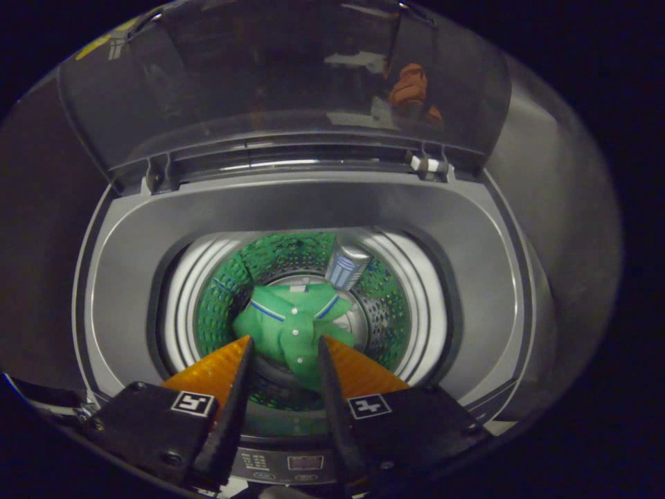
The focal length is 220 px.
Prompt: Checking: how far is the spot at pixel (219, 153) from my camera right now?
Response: ~5.9 inches

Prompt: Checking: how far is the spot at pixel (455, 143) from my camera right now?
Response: ~6.2 inches

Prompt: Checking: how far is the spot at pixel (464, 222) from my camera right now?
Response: ~6.2 inches

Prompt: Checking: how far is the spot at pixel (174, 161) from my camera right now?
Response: ~5.6 inches

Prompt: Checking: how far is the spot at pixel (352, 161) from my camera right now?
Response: ~6.5 inches

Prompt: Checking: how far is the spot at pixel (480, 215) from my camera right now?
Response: ~5.7 inches

